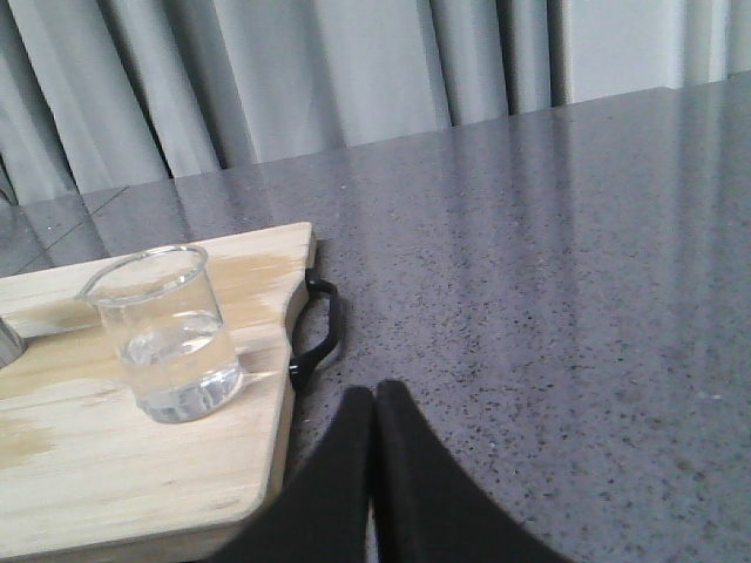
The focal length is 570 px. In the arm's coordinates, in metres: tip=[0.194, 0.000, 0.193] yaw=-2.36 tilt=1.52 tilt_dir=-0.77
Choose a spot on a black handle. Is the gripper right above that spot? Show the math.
Black handle: pixel (318, 330)
Where the gripper would land: below the picture
Error right in the picture ≈ -0.050 m
Error up in the picture ≈ 0.184 m
Picture right, in the arm's axes = (cos(yaw), sin(yaw)) = (cos(-2.36), sin(-2.36)) = (-0.710, -0.704)
Picture up, in the arm's axes = (-sin(yaw), cos(yaw)) = (0.704, -0.710)
Move = error right × picture right + error up × picture up = -0.050 × (-0.710, -0.704) + 0.184 × (0.704, -0.710) = (0.165, -0.095) m
New position = tip + move = (0.194, 0.000) + (0.165, -0.095) = (0.359, -0.095) m
Distance to move = √(0.165² + (-0.095)²) = 0.190 m
Lined up (within 0.02 m)? 0.190 ≥ 0.02, so no
